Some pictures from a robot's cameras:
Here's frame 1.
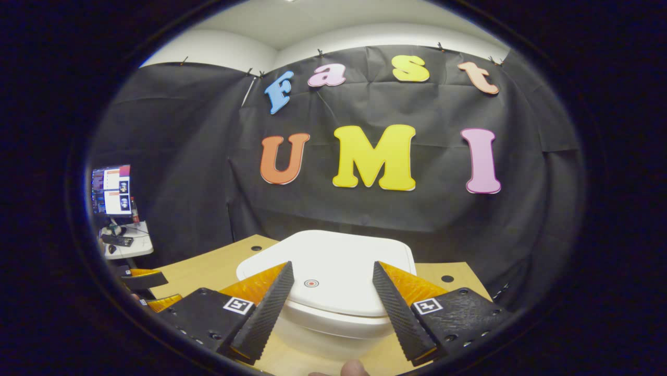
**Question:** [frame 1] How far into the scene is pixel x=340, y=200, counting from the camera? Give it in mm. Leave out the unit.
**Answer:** 704

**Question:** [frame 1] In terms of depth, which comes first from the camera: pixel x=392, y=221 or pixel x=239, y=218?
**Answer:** pixel x=392, y=221

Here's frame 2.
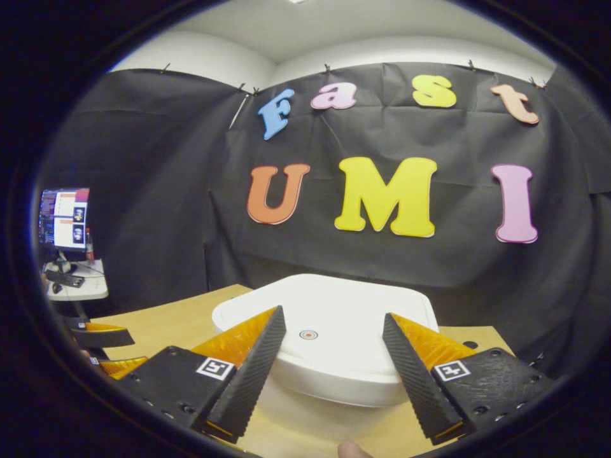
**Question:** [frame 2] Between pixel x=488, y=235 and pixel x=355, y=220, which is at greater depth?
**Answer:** pixel x=355, y=220

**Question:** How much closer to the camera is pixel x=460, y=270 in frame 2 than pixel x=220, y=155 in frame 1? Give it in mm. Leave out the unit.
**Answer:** 420

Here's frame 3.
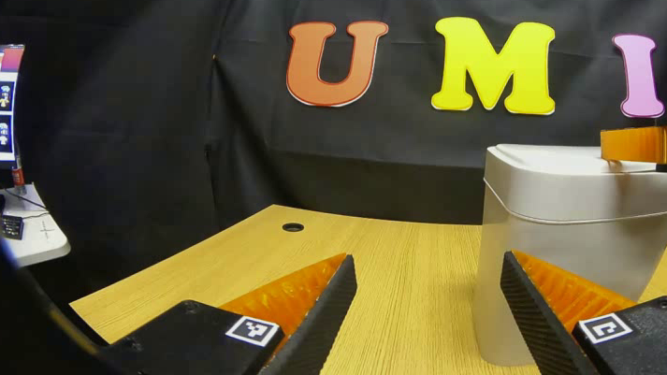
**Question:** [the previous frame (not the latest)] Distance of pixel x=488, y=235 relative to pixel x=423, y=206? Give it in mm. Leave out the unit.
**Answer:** 236

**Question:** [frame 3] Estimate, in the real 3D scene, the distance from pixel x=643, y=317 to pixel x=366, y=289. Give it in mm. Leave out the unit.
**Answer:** 413

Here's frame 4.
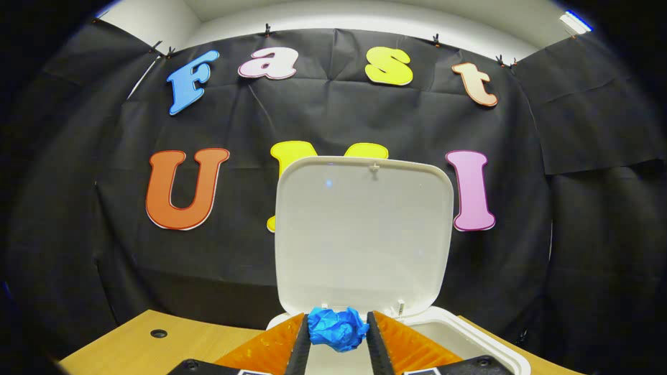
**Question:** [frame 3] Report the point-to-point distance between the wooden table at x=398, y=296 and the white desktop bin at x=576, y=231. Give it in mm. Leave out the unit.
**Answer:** 302

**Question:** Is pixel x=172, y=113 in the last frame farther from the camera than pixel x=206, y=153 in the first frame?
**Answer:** No

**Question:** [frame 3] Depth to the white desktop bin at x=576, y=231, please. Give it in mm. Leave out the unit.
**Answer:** 166

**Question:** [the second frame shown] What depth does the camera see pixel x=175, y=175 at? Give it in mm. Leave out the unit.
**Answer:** 905

